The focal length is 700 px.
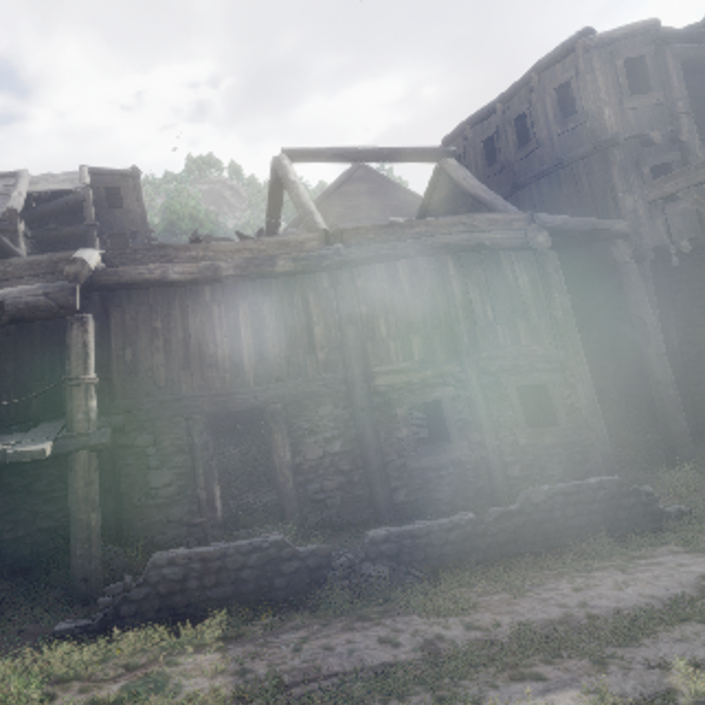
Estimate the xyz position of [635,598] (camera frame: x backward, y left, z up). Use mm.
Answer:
(-8919, -3360, -2820)

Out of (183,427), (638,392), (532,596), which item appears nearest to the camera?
(532,596)

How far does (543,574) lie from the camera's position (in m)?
9.95

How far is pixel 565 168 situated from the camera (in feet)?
60.2

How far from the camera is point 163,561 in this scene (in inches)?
387

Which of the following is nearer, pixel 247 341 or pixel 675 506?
pixel 675 506

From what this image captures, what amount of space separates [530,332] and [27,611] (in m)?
10.4

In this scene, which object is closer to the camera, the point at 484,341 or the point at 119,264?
the point at 119,264

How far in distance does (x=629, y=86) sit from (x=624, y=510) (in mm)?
12341

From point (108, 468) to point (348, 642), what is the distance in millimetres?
6427

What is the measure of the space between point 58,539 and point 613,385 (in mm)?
15734

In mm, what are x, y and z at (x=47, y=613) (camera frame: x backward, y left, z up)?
(-10085, 4086, -3386)

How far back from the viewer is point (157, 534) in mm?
13234

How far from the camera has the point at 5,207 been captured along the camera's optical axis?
24619 mm

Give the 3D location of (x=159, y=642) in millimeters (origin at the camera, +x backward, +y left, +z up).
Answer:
(-8961, 2284, -3322)

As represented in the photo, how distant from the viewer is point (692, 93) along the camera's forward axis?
1982 centimetres

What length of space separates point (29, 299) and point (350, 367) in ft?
19.8

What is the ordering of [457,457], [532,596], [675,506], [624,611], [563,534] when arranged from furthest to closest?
[457,457] > [675,506] > [563,534] > [532,596] > [624,611]

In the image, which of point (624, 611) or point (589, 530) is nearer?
point (624, 611)

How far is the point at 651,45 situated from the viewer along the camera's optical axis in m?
17.1

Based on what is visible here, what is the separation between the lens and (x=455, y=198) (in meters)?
19.0

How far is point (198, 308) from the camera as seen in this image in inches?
537

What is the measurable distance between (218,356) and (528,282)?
676 centimetres
